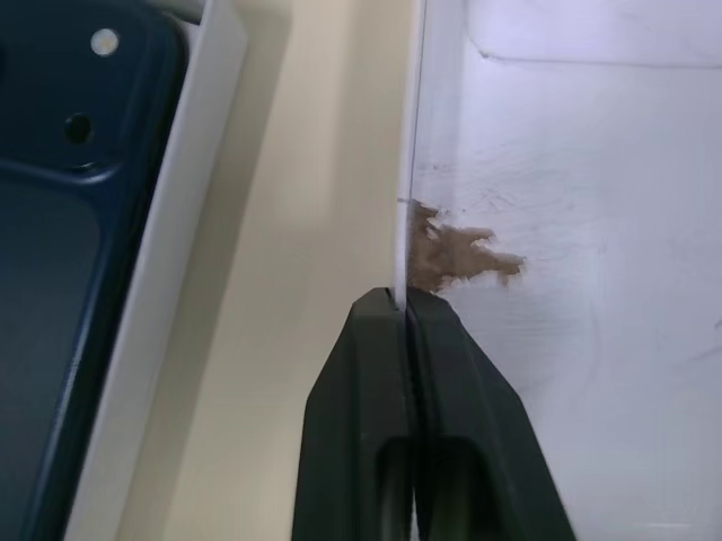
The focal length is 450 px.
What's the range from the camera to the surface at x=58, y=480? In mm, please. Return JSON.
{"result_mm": 95}
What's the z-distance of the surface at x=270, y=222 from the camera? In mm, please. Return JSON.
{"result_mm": 132}
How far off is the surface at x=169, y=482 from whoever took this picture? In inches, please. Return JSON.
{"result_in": 4.8}
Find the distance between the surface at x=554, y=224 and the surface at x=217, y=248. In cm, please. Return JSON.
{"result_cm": 9.4}
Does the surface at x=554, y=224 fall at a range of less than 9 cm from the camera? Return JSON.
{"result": false}
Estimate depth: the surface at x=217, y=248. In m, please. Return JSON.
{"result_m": 0.131}
